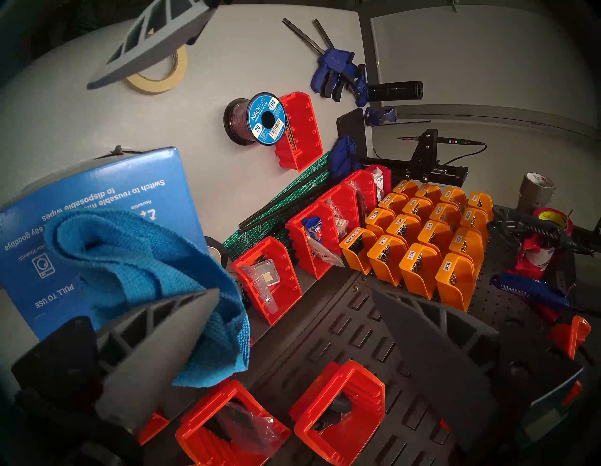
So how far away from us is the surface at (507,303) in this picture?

403 mm.

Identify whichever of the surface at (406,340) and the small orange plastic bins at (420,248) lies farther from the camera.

The small orange plastic bins at (420,248).

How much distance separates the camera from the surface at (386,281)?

533 mm.

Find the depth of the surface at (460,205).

640 mm.

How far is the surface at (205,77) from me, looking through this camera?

397 mm.

